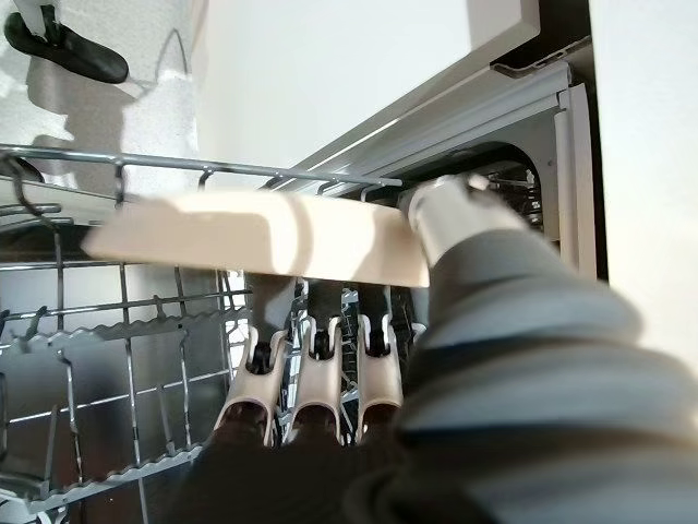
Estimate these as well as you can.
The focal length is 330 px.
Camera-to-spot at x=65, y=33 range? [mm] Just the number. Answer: 592
